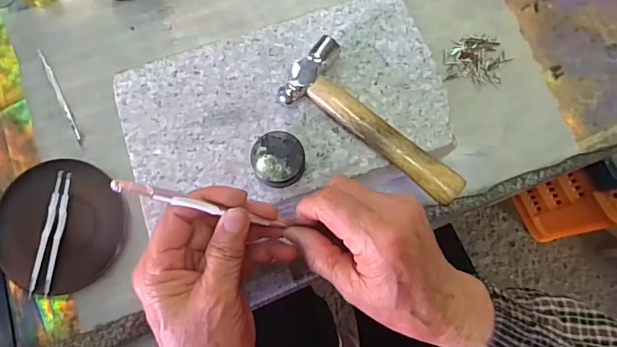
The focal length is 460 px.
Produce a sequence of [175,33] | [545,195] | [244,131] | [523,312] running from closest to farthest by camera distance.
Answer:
[523,312] → [244,131] → [175,33] → [545,195]

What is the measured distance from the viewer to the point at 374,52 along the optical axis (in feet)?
1.19

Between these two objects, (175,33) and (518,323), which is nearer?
(518,323)

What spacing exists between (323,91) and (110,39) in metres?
0.24

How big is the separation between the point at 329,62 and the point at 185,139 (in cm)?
12.4

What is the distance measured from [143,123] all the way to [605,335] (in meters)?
0.35

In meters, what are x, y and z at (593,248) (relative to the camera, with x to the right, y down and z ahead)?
(0.602, 0.157, 0.961)

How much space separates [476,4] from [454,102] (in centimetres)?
11.0

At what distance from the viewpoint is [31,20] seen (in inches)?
17.65

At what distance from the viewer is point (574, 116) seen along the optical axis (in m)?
0.43

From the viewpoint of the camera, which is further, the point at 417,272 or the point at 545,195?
the point at 545,195

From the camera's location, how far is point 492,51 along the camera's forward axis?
0.45 metres

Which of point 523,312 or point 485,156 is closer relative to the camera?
point 523,312

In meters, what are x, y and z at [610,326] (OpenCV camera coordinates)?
(0.192, 0.097, 0.289)

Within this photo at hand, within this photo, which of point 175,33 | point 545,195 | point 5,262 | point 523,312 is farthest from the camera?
point 545,195

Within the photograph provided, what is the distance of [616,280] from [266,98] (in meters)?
0.95

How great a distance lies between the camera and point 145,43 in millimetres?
445

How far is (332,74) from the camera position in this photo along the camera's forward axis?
35.9 cm

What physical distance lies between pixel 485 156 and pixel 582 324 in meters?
0.17

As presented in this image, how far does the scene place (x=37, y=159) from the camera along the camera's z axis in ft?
1.41

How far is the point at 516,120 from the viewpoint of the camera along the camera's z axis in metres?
0.43

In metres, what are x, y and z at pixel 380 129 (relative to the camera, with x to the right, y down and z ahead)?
(0.053, -0.032, 0.331)

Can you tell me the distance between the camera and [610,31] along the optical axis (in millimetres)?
451
